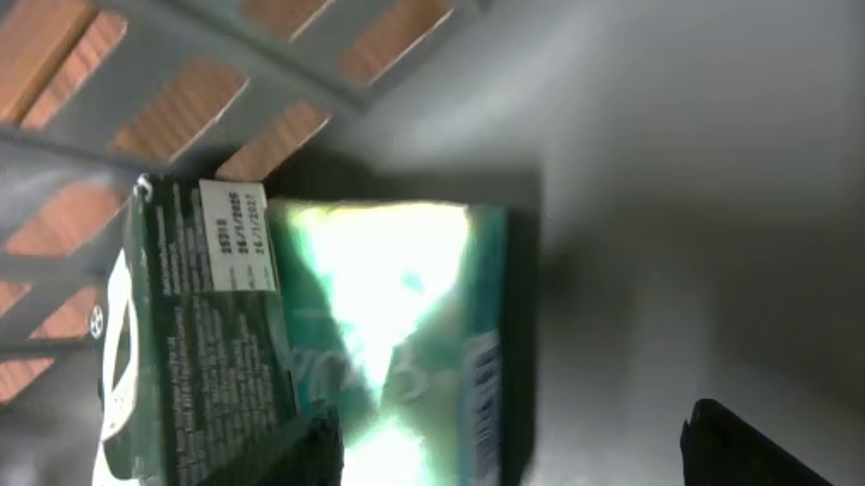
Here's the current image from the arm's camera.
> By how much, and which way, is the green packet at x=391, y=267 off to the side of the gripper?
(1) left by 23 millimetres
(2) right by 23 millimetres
1
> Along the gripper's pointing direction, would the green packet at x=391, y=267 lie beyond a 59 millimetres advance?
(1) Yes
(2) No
2
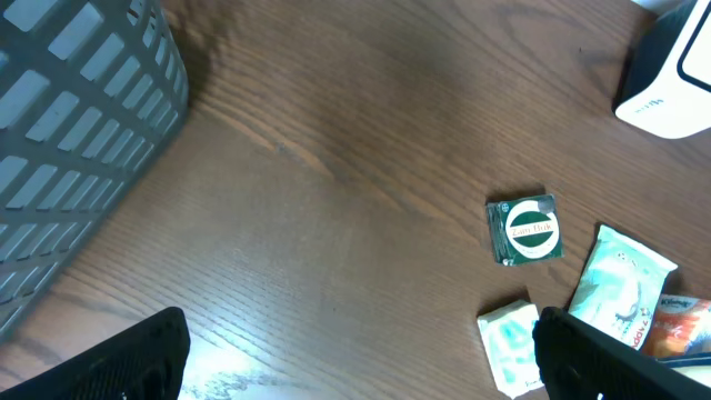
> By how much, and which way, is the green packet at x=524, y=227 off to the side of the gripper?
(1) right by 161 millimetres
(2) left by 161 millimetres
1
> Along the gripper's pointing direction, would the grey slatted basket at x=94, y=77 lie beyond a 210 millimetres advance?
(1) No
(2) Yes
1
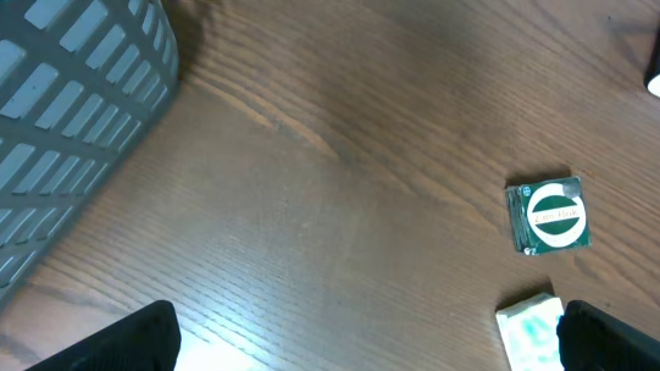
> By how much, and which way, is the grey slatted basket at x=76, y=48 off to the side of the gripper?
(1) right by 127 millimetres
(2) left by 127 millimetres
2
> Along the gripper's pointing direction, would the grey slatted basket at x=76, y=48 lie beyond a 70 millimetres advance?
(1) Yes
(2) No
1
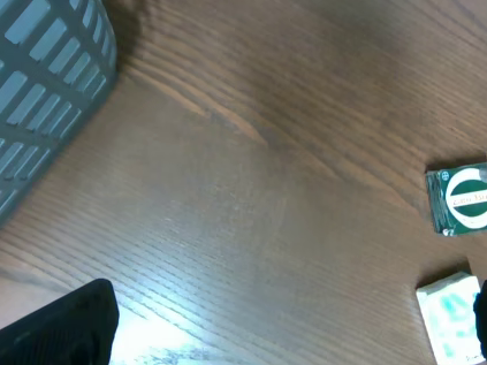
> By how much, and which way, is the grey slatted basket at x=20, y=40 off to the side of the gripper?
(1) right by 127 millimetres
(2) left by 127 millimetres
2
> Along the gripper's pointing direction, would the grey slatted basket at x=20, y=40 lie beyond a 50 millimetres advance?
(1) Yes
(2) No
1
